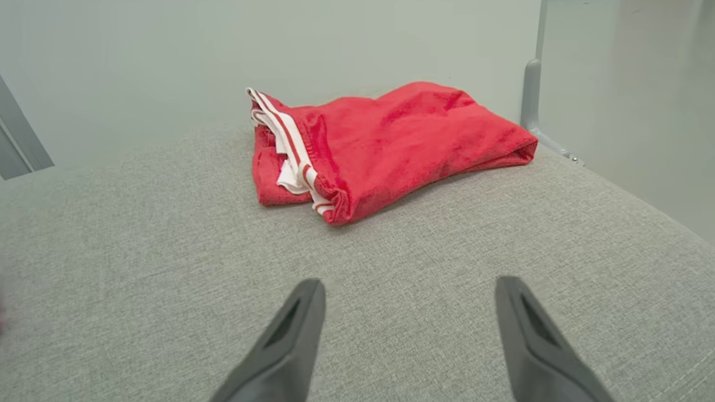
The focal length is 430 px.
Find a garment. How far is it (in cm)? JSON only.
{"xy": [349, 152], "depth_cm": 31.9}
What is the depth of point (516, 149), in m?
0.35
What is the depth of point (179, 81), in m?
0.69
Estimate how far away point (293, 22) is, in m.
0.72
